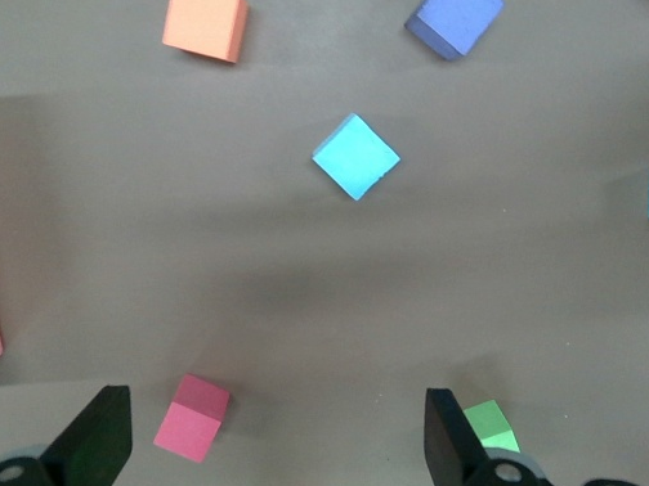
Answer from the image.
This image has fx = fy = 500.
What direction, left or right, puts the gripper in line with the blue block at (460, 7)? The blue block at (460, 7)? right.
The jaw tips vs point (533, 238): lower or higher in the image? In the image, the jaw tips appear lower than point (533, 238).
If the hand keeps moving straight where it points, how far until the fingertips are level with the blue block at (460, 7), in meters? That'd be 0.31 m.
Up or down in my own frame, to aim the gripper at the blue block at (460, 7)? It's up.
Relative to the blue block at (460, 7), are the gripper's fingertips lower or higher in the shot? The gripper's fingertips are lower in the shot.
